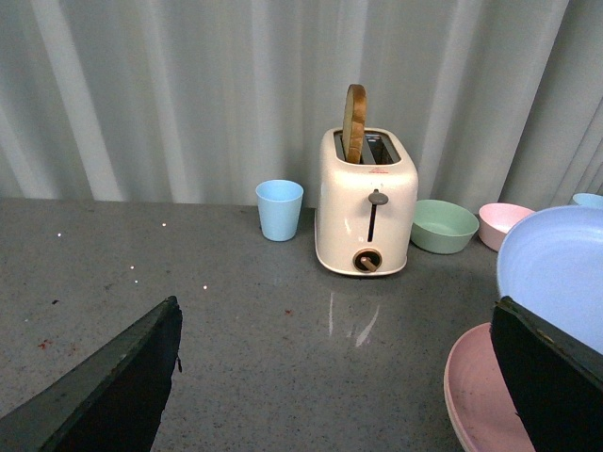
Depth estimate for the spot at pixel (x=268, y=349), please.
0.448 m.
For my depth test, please say which of the spot at pixel (x=592, y=296) and the spot at pixel (x=363, y=276) is the farther object.
The spot at pixel (x=363, y=276).
how far away is the spot at pixel (x=79, y=374) from the camera in this shot
0.069 m.
Please tell me the depth of the spot at pixel (x=162, y=281) as seen from the camera.
0.549 m.
Give me the range from the camera to the spot at pixel (x=301, y=77).
0.648 m.
Work out how far the spot at pixel (x=99, y=15) is from the camera's viewpoint.
0.594 m.
